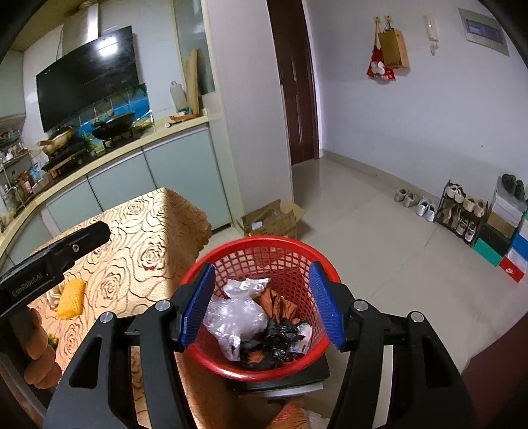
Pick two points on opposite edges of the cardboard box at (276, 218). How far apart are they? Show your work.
Real size ≈ 30.5 cm
Opposite edges: (242, 217), (299, 220)
Apparent size = √((299 - 242)² + (220 - 217)²) = 57 px
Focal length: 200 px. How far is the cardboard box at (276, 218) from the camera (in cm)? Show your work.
Depth = focal length × real size / apparent size = 200 × 30.5 / 57 = 107.0 cm
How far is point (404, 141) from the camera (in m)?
1.321
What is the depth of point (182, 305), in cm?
8.0
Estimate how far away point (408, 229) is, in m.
1.138
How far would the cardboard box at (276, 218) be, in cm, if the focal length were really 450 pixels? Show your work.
Depth = focal length × real size / apparent size = 450 × 30.5 / 57 = 240.8 cm
